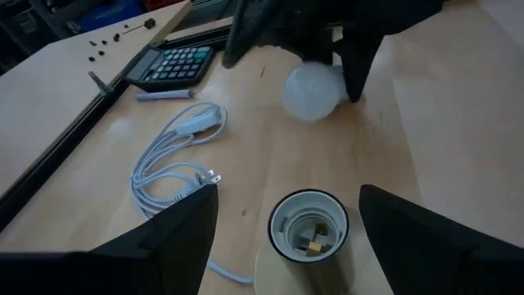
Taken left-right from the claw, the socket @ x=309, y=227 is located 12 millimetres right.
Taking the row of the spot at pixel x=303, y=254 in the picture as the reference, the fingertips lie above it.
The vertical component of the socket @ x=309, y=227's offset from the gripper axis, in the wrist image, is 25 millimetres down.
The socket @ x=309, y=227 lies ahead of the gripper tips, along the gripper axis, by 13 millimetres.
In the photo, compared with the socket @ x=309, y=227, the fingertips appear higher.
